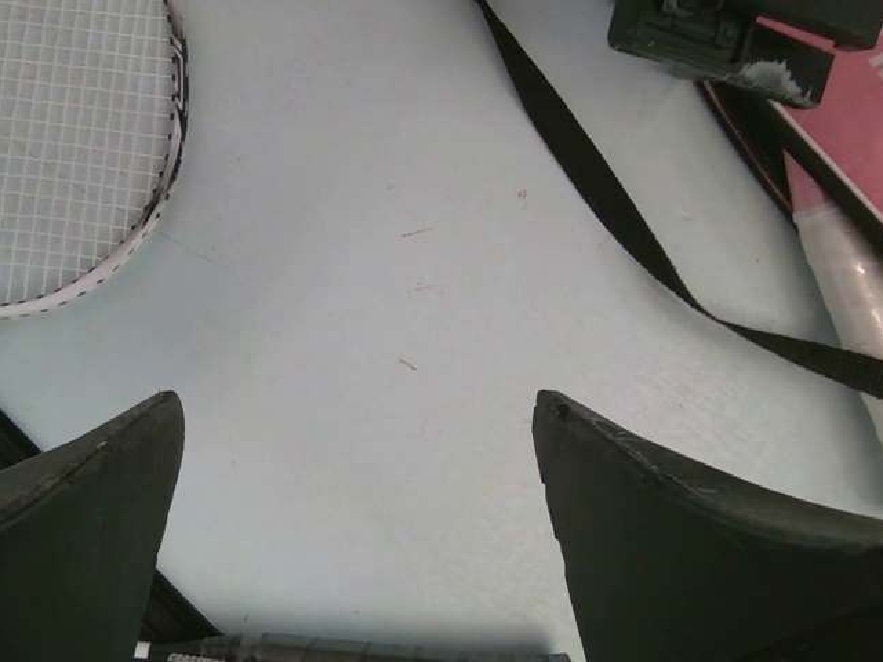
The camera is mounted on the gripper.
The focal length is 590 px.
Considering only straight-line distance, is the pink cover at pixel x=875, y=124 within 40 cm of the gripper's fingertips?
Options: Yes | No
Yes
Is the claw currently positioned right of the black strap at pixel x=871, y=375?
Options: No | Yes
No
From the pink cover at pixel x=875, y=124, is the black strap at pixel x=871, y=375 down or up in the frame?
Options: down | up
down
